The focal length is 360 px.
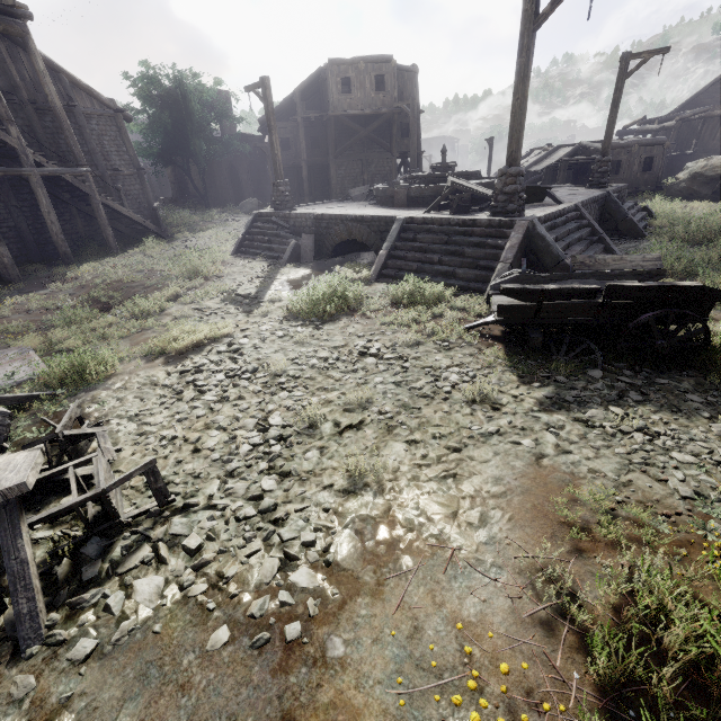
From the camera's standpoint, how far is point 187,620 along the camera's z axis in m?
2.77

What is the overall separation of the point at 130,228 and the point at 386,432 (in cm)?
2276

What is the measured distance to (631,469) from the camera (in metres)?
3.80

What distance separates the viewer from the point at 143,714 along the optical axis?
2.29m

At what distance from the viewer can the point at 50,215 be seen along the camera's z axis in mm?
15406

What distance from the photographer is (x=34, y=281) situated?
14.6 meters

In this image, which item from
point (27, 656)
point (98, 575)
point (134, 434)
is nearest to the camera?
point (27, 656)

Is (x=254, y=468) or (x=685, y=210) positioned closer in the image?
(x=254, y=468)

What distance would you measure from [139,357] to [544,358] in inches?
281

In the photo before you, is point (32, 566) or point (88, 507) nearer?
point (32, 566)

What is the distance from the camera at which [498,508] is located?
3475mm

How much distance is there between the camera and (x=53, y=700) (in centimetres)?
239

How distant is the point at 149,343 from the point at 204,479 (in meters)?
4.83

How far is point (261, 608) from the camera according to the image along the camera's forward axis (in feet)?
9.14

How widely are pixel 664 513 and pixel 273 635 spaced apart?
3.51 meters

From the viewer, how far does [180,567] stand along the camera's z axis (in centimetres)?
313

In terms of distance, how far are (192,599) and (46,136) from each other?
916 inches

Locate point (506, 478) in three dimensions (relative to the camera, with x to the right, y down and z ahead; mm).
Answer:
(1537, 1241, 3799)

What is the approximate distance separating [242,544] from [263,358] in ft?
12.7

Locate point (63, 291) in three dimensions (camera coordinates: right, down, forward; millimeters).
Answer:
(-11078, -2586, 13453)

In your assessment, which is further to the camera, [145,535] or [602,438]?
[602,438]

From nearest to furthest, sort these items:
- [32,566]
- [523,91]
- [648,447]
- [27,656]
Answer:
[27,656], [32,566], [648,447], [523,91]

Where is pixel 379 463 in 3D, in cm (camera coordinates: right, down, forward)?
(20, 110, 386)
